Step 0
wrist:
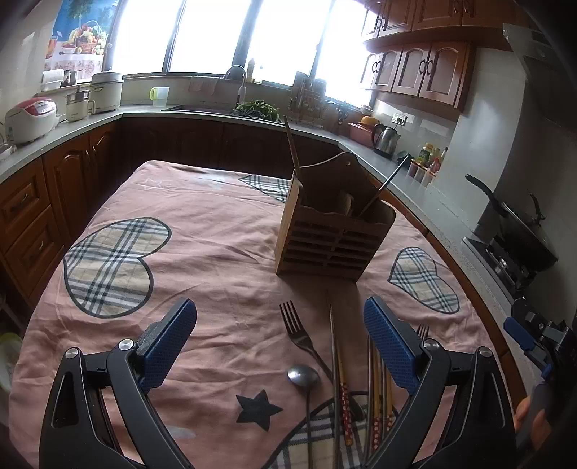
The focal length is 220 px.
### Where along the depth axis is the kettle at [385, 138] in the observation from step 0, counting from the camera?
roughly 1315 millimetres

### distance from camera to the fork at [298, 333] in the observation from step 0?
roughly 254 millimetres

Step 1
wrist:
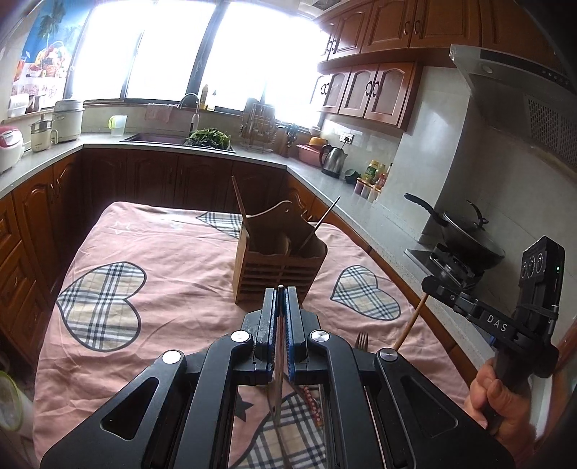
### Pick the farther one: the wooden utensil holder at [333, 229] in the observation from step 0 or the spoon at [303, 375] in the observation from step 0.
the wooden utensil holder

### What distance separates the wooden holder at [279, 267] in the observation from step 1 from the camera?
roughly 379 millimetres

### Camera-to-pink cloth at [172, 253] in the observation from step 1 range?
roughly 458 millimetres

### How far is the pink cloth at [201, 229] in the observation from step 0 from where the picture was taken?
roughly 366 millimetres

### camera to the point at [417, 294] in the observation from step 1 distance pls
roughly 533 millimetres

